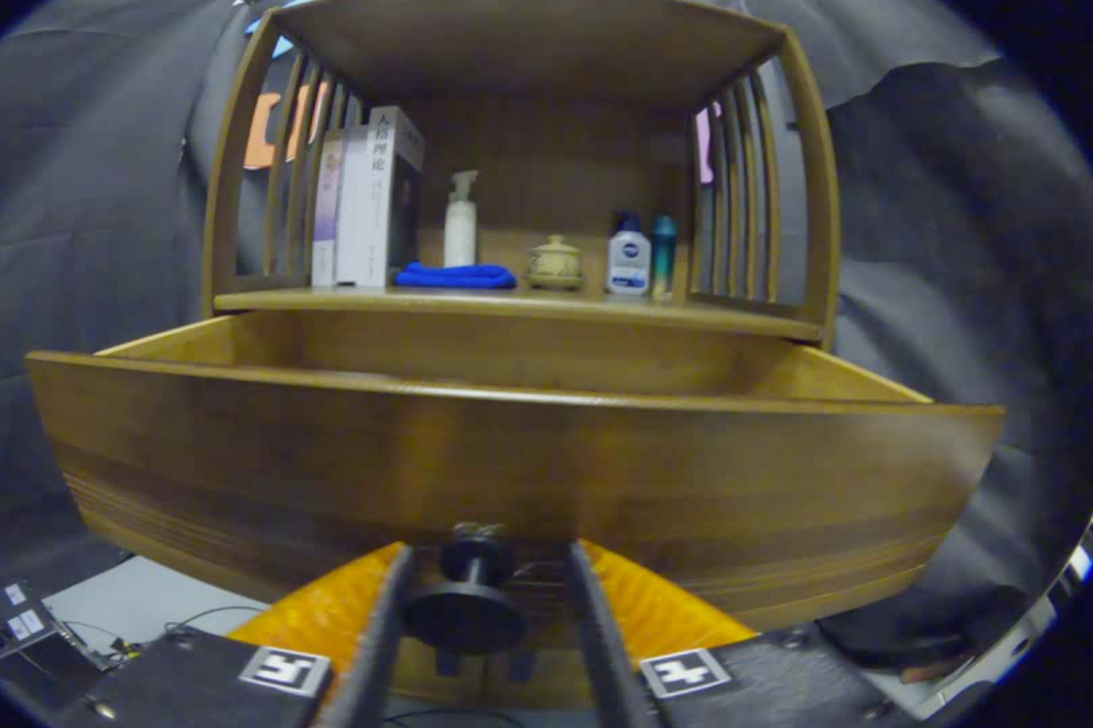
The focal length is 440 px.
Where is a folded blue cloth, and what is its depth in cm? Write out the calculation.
Location: (455, 276)
Edge pixels: (395, 275), (515, 277)
Apparent span = √((515 − 395)² + (277 − 275)²) = 120 px
Physical span ≈ 14.6 cm
Distance = focal length × physical span ÷ apparent span = 440 × 14.6 ÷ 120 = 53.5 cm
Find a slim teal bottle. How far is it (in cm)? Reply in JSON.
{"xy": [663, 251], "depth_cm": 61.5}
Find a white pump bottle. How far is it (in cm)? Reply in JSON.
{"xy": [460, 222], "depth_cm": 59.7}
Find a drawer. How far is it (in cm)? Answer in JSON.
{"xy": [515, 466], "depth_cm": 13.5}
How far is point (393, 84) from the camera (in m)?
0.520
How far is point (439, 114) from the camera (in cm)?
58.6
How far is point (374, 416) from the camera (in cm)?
13.2
